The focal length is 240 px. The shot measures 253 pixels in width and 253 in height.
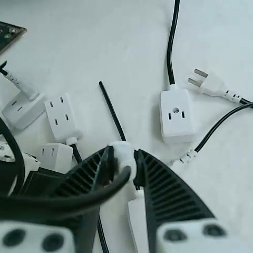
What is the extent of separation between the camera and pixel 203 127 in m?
0.220

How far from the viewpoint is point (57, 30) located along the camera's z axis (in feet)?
1.059

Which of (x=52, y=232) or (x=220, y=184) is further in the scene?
(x=220, y=184)

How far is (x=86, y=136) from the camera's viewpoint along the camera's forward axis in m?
0.247

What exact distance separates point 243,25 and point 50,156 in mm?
237

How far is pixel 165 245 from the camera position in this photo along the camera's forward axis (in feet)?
0.232

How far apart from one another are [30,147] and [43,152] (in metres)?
0.026

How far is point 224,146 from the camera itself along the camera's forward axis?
0.209m

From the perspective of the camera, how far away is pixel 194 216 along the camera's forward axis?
0.276 feet

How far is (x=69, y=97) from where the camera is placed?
0.821ft

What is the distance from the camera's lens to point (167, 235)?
0.074 meters

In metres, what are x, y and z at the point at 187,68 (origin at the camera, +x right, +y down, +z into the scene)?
(0.063, -0.060, 0.247)

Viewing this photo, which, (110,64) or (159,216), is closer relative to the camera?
(159,216)

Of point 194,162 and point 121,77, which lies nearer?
point 194,162

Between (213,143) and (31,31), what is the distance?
28.5cm

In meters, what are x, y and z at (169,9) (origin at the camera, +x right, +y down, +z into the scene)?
(0.052, -0.140, 0.284)

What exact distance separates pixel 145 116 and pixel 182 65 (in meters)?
0.068
